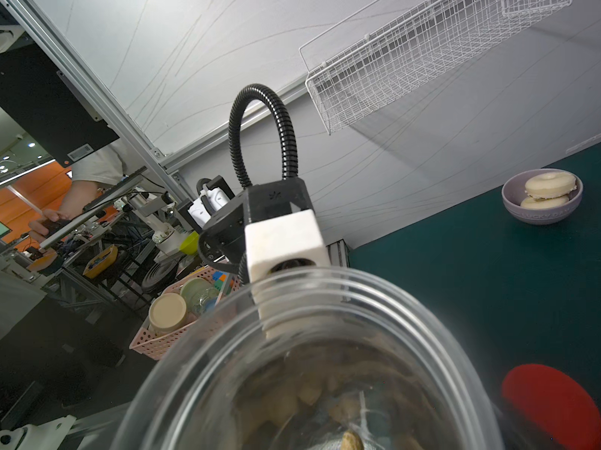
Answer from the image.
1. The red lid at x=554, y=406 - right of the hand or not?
yes
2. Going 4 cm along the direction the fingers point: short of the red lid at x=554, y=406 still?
yes
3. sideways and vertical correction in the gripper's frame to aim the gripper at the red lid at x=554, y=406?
20.2 cm right / 14.5 cm down
